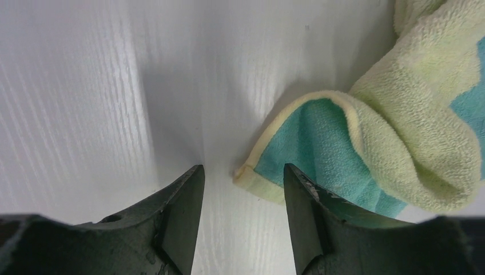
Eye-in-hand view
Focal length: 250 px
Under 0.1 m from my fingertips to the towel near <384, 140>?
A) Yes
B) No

A)

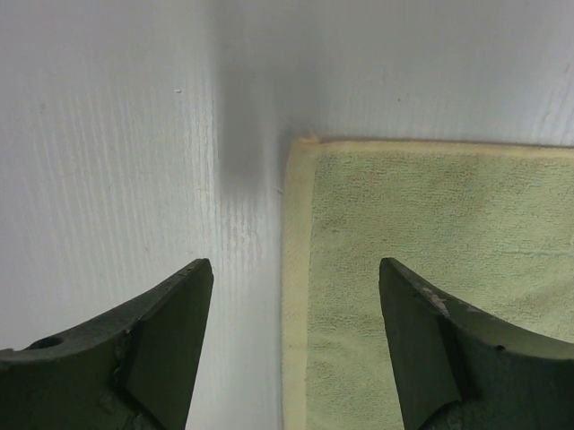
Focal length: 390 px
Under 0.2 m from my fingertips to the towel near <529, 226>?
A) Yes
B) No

A)

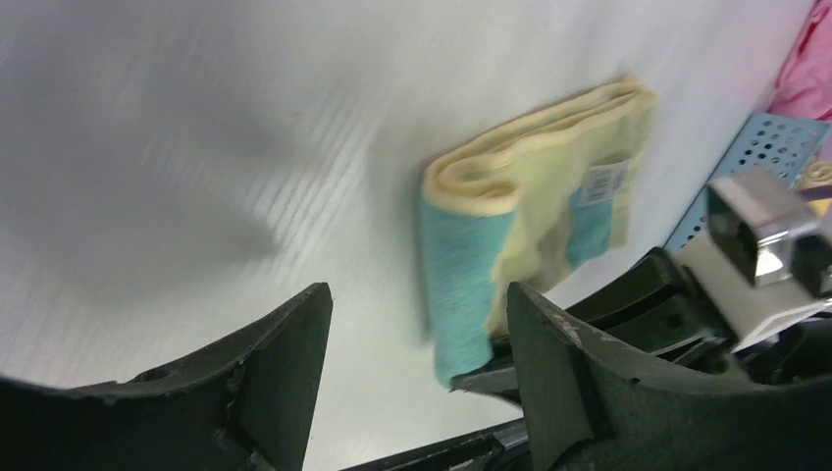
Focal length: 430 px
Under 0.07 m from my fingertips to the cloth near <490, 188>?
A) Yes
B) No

A)

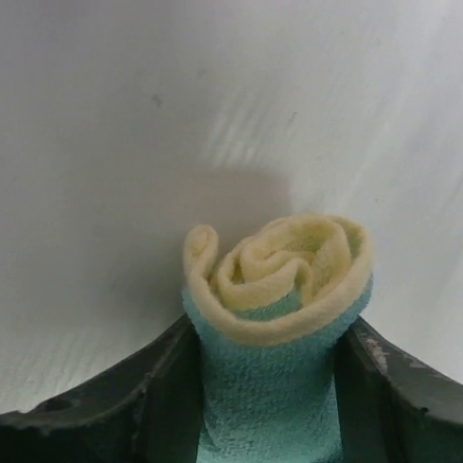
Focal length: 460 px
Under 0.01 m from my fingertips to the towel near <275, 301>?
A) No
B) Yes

A)

